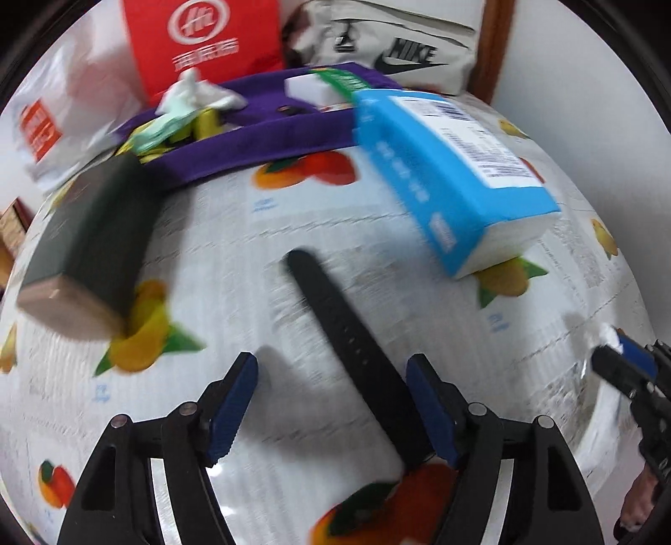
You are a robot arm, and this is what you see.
(1) depth of the black rubber watch strap @ [335, 323]
Roughly is fine.
Solution: 5 inches.
